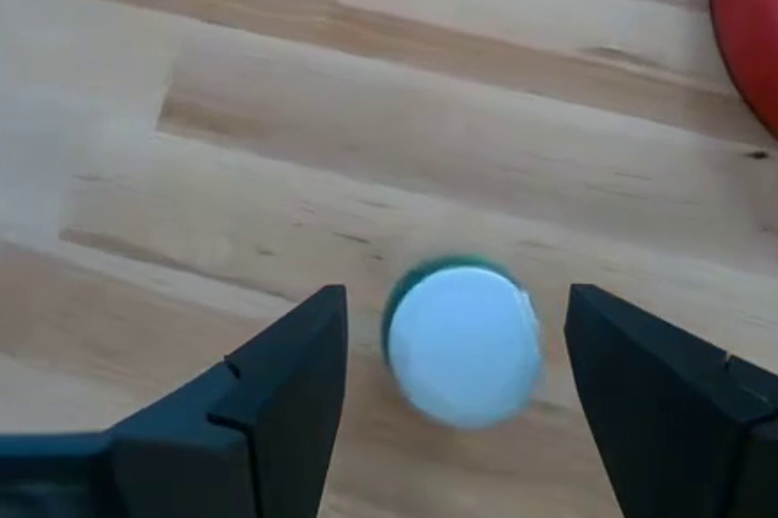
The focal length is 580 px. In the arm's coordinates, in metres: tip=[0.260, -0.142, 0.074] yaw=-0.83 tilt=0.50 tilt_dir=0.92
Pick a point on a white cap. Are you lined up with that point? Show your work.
White cap: at (464, 355)
Going straight down, the gripper lands at: (466, 304)
Error right in the picture ≈ -0.001 m
Error up in the picture ≈ -0.009 m
Picture right, in the arm's axes = (cos(yaw), sin(yaw)) = (cos(-0.83), sin(-0.83)) = (0.675, -0.738)
Picture up, in the arm's axes = (-sin(yaw), cos(yaw)) = (0.738, 0.675)
Move = error right · picture right + error up · picture up = -0.001 · (0.675, -0.738) + (-0.009) · (0.738, 0.675) = (-0.007, -0.005) m
Target = tip + move = (0.260, -0.142) + (-0.007, -0.005) = (0.253, -0.147) m
Distance to move = √((-0.007)² + (-0.005)²) = 0.009 m
Lined up (within 0.02 m)? 0.009 < 0.02, so yes
